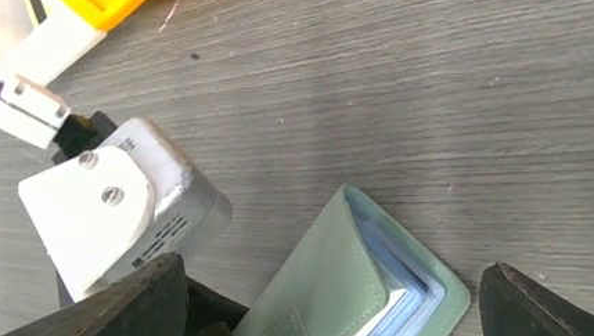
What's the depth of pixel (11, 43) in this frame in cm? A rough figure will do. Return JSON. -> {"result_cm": 45}
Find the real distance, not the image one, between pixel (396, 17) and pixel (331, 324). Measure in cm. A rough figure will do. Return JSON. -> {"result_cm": 14}
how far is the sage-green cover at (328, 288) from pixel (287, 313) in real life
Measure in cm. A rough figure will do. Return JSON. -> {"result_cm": 3}
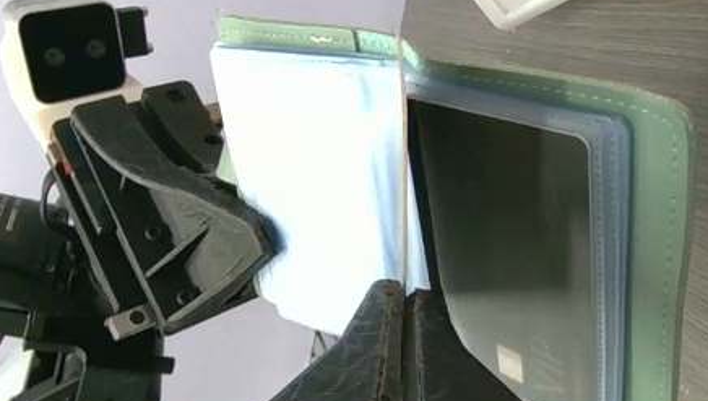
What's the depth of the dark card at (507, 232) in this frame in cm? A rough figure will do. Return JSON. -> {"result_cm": 16}
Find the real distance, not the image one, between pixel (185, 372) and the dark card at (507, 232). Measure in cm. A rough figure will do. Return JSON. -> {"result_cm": 74}
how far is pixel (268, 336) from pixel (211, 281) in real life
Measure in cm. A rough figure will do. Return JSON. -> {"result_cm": 59}
